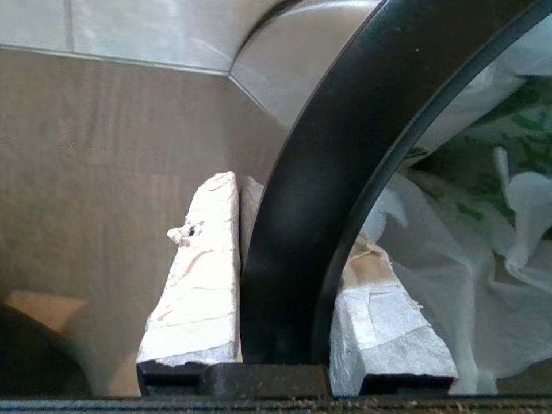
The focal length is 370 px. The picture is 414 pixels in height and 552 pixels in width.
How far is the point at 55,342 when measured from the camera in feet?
1.919

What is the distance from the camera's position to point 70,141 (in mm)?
458

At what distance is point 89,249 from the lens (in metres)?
0.522

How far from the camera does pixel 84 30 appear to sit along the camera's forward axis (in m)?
0.409

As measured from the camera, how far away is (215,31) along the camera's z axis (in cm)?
41.7

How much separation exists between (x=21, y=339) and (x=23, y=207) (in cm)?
22.2

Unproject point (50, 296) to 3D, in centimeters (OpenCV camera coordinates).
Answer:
(-36.1, 14.4, 55.9)

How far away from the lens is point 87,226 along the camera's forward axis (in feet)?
1.661

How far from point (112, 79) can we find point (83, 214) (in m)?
0.192

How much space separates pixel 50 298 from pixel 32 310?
0.152ft

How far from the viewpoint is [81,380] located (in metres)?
0.560

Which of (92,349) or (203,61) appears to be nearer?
(203,61)

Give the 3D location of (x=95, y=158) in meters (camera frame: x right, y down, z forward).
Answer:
(-0.238, -0.063, 0.468)

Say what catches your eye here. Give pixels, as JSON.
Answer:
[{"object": "black rim ring", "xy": [332, 190]}]

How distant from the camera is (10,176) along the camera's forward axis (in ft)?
1.553

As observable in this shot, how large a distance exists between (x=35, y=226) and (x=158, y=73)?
0.288 meters

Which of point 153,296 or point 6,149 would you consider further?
point 153,296
